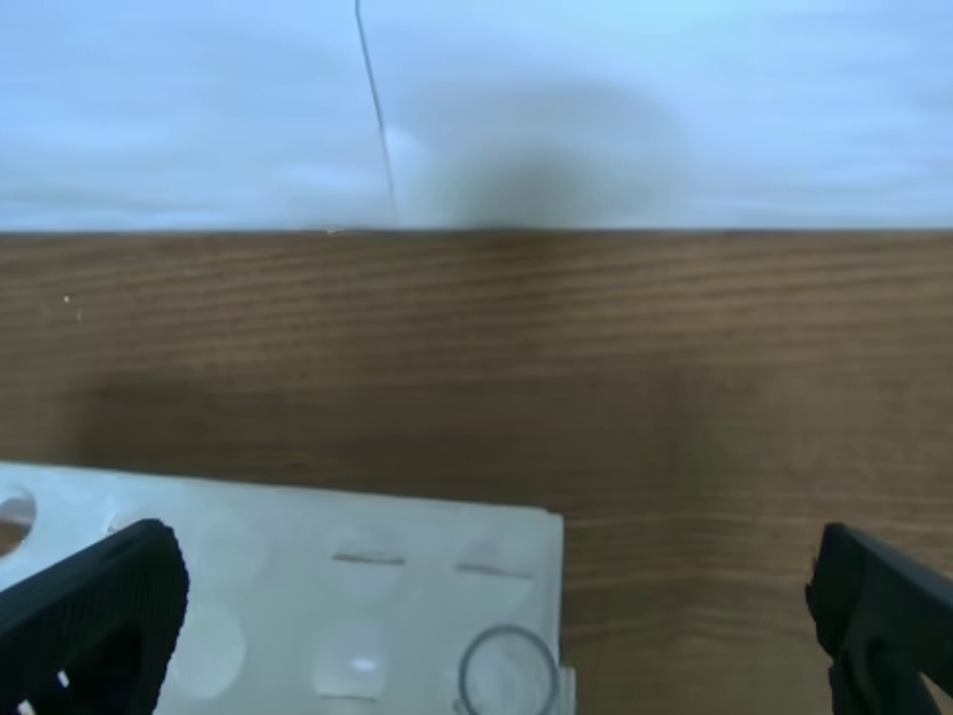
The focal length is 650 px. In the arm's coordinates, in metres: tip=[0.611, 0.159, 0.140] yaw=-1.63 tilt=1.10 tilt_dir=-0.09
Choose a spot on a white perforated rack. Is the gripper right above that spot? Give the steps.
White perforated rack: pixel (350, 584)
Spot straight below the gripper: (502, 613)
Offset right in the image: about -0.036 m
Offset up in the image: about 0.004 m
Image right, in the arm's axes = (cos(yaw), sin(yaw)) = (cos(-1.63), sin(-1.63)) = (-0.059, -0.998)
Image up, in the arm's axes = (-sin(yaw), cos(yaw)) = (0.998, -0.059)
Move = offset right * image right + offset up * image up = -0.036 * (-0.059, -0.998) + 0.004 * (0.998, -0.059) = (0.006, 0.036) m
New position = tip + move = (0.611, 0.159) + (0.006, 0.036) = (0.617, 0.195) m
Length of the move = sqrt(0.006^2 + 0.036^2) = 0.036 m
Lined up (within 0.02 m)? 0.036 >= 0.02, so no
